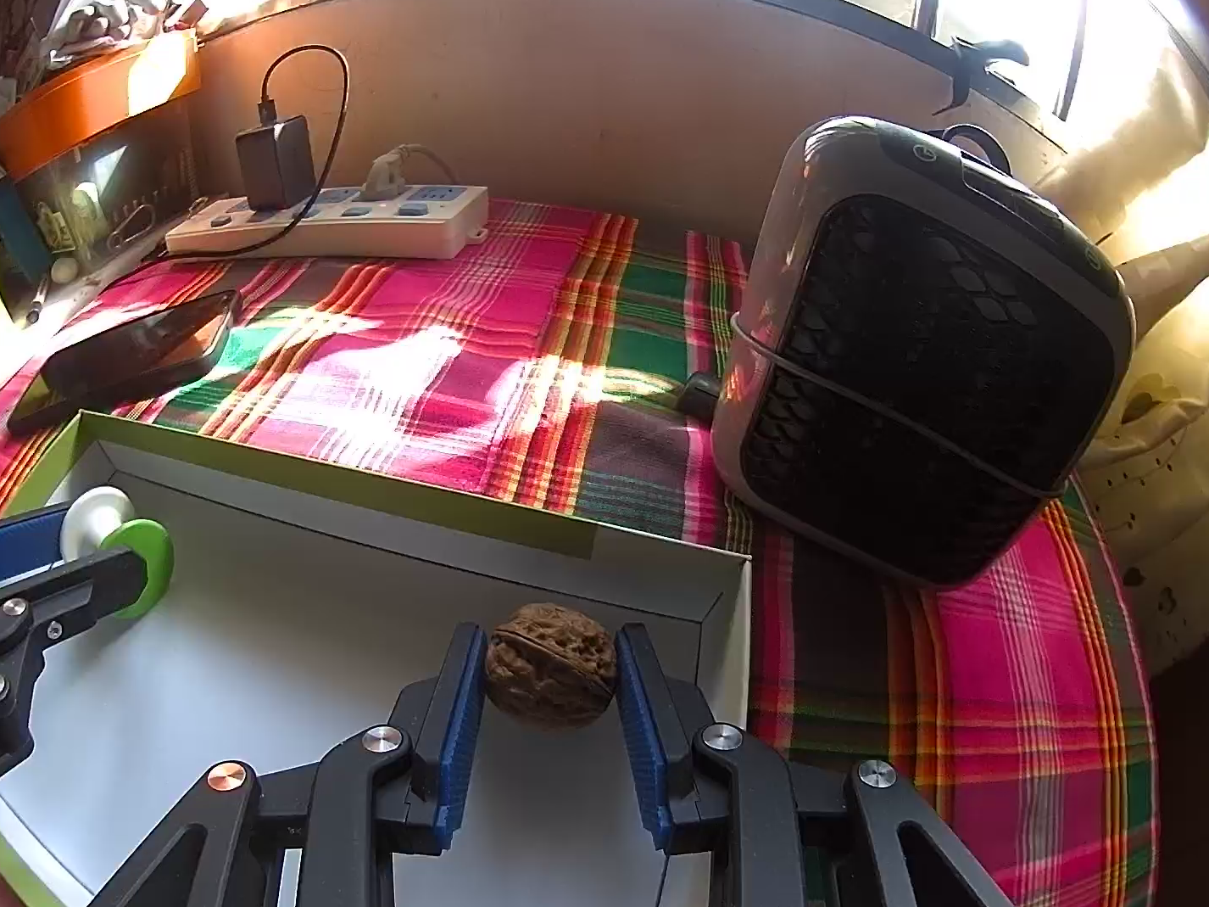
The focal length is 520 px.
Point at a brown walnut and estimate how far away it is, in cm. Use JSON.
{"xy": [550, 666], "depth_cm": 10.2}
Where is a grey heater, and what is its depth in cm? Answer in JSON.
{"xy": [929, 355], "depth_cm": 9.8}
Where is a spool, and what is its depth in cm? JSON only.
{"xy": [117, 537], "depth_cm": 11.6}
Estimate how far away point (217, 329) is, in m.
0.214
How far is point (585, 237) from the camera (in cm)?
30.8
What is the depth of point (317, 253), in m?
0.284
